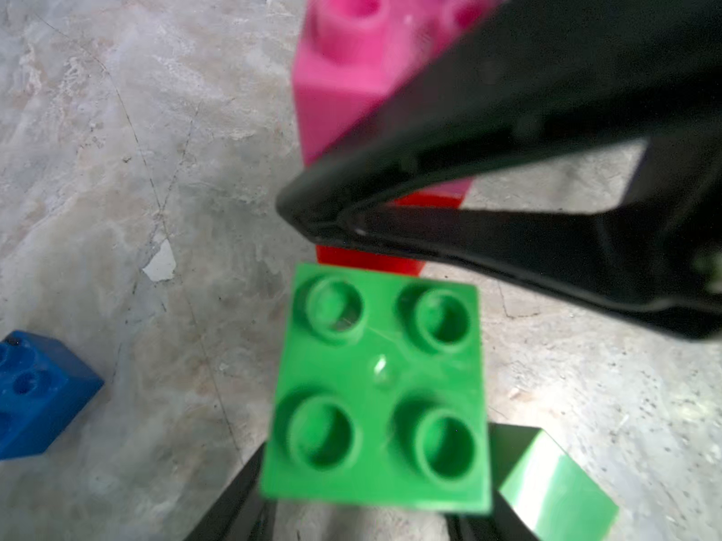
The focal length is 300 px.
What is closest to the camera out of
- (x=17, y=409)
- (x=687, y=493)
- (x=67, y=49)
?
(x=17, y=409)

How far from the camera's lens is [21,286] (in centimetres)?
14.4

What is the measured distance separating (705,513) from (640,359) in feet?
0.194

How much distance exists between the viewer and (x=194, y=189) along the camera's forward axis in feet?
0.549

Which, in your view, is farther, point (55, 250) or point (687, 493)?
point (55, 250)

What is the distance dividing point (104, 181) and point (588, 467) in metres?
0.271

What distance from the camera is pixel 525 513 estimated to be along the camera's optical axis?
9.3 centimetres

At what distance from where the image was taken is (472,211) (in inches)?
2.39

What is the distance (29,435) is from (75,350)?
0.036 metres

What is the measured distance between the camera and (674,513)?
12.4 cm

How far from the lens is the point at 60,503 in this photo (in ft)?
0.369

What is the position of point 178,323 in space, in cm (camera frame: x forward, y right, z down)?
(14.0, -8.5, 2.3)

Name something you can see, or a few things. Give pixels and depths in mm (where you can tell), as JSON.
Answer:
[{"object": "green brick", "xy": [378, 388], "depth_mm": 45}, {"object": "red brick", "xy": [368, 260]}]

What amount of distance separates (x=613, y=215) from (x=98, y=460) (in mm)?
181

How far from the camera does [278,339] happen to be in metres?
0.140

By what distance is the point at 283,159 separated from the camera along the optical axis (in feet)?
0.582

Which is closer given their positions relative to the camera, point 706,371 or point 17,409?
point 17,409

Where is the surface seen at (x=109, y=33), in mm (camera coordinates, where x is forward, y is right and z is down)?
(209, -171, -151)
